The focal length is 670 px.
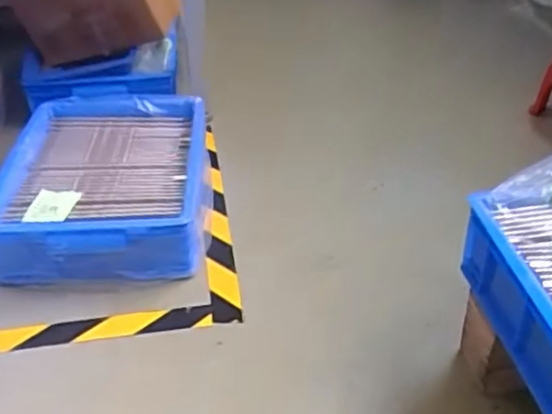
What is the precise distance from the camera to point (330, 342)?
0.913 m

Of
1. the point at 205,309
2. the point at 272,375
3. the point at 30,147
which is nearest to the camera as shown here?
the point at 272,375

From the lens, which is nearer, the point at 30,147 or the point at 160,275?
the point at 160,275

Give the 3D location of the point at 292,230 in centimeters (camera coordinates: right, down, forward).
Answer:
(2.7, 3.9, 110.4)

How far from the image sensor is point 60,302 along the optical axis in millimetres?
1027

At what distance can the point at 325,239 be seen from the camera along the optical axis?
106.6 centimetres

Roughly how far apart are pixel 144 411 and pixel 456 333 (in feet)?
1.368

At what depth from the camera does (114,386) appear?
0.880 meters

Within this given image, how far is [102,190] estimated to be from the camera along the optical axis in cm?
108.6

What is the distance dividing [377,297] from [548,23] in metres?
1.239

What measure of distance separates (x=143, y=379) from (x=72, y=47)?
0.851 m

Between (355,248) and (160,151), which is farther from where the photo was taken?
(160,151)

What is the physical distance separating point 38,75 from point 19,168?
0.330m

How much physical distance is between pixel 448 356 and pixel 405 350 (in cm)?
5.6

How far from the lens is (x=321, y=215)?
3.660ft

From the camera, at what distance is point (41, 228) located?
0.985 meters

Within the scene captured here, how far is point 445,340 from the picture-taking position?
88.1 centimetres

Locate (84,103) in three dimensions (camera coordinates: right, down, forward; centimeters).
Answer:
(-37.2, -20.0, 131.1)

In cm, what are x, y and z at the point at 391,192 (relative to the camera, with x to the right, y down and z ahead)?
(28.2, -3.5, 162.3)

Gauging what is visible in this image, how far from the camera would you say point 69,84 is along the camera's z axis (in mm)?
1403

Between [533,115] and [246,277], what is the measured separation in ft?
2.762

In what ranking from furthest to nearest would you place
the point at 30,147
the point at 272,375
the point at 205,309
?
the point at 30,147 > the point at 205,309 > the point at 272,375

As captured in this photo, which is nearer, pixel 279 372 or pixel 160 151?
pixel 279 372
